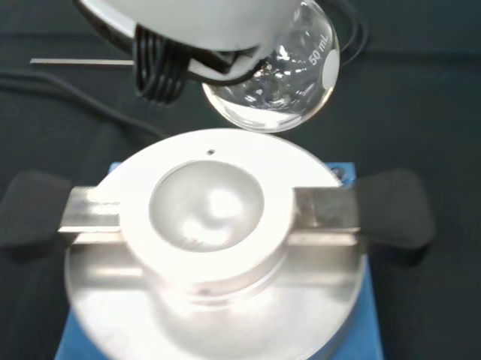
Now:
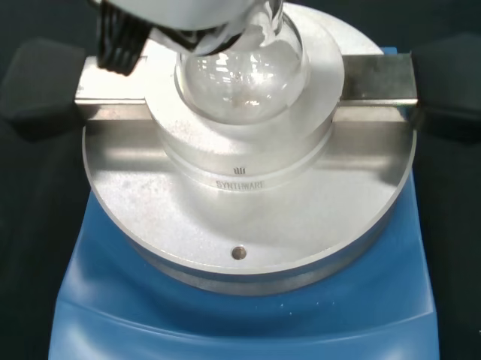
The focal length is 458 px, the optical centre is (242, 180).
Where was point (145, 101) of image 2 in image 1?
[120, 229]
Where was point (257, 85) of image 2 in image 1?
[218, 217]
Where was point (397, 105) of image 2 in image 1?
[343, 232]
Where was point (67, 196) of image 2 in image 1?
[52, 302]
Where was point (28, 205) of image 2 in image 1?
[15, 312]
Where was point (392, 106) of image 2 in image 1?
[339, 232]
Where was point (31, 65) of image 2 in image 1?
[21, 198]
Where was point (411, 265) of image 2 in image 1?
out of view
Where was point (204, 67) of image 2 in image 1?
[171, 202]
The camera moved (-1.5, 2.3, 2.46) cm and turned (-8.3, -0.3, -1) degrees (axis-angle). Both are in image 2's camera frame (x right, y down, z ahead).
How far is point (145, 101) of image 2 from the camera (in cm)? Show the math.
In image 1: (120, 229)
Lens distortion: small
Without the rotation = (120, 229) rotated by (8.3, 0.3, 1) degrees = (123, 160)
Disparity in y = 160 - 101 = 59 px
Pixels from centre = 160 - 180 = -20 px
Depth = (focal length · move down - pixels from centre · move ahead) / disparity = (458 · 2.3 - (-20) · 2.46) / 59 = (1053.4 - (-49.2)) / 59 = 1102.6 / 59 = 18.7 cm
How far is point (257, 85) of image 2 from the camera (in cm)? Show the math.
In image 1: (218, 217)
Lens distortion: small
Without the rotation = (218, 217) rotated by (8.3, 0.3, 1) degrees = (220, 150)
Disparity in y = 150 - 85 = 65 px
Pixels from centre = 150 - 180 = -30 px
Depth = (focal length · move down - pixels from centre · move ahead) / disparity = (458 · 2.3 - (-30) · 2.46) / 65 = (1053.4 - (-73.8)) / 65 = 1127.2 / 65 = 17.3 cm
